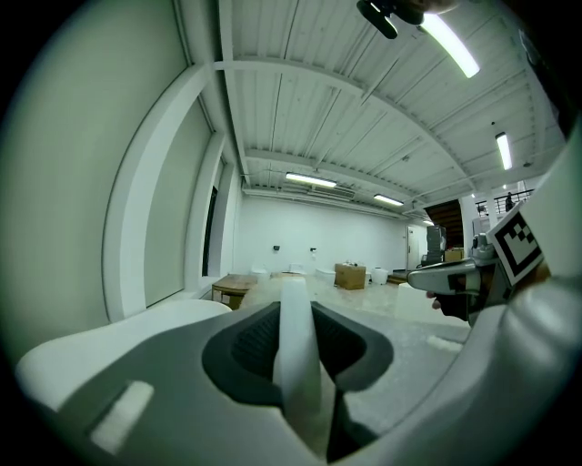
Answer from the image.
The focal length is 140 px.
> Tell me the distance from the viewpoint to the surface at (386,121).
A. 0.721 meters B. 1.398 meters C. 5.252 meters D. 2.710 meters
B. 1.398 meters
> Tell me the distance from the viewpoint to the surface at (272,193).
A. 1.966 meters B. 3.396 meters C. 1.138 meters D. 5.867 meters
B. 3.396 meters
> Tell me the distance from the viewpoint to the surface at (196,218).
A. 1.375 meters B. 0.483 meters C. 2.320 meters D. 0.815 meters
A. 1.375 meters
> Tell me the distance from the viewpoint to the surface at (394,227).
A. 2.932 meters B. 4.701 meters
B. 4.701 meters
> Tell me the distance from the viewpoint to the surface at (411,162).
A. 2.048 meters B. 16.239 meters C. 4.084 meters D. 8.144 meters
A. 2.048 meters
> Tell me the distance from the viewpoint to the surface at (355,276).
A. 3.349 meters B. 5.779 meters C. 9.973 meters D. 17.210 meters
A. 3.349 meters
